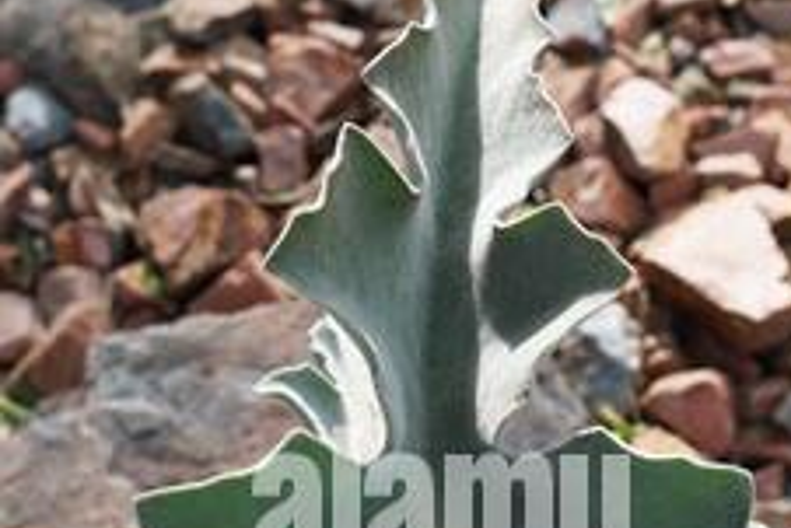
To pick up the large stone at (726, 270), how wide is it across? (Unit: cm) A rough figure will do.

7 cm

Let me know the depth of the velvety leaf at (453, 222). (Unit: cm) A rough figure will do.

82 cm

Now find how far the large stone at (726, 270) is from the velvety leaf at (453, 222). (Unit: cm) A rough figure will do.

54 cm

